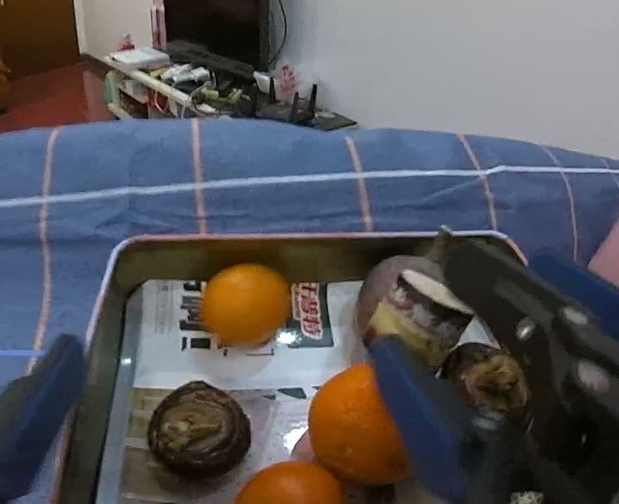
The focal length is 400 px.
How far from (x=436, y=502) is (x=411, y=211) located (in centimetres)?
15.4

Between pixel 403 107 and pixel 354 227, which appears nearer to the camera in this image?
pixel 354 227

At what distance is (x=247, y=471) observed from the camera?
136 millimetres

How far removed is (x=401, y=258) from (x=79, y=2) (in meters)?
4.400

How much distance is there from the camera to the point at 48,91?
8.751 feet

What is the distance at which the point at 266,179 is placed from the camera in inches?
8.29

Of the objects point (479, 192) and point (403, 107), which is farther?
point (403, 107)

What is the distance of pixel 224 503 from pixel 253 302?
84 millimetres

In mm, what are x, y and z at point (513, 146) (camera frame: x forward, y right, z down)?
(263, 158, -75)

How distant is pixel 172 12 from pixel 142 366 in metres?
1.942

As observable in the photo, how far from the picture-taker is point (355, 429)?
0.116 m

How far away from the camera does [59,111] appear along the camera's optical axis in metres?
2.343

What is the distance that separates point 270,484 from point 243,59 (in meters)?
1.545

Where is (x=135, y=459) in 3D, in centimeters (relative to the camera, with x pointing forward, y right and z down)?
(12.9, -6.4, 8.3)

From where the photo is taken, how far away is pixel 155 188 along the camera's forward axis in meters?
0.198

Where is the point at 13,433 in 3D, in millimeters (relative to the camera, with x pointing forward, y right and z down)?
(55, -55, 37)

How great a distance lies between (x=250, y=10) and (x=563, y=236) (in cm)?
136.8

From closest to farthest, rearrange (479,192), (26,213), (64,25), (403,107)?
(26,213) < (479,192) < (403,107) < (64,25)

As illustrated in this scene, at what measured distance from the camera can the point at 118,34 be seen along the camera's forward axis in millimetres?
2539

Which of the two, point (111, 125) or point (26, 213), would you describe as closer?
point (26, 213)

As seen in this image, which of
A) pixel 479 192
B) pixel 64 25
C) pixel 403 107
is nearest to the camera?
pixel 479 192

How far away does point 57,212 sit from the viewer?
0.182 meters

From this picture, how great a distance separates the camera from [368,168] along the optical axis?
0.224 m
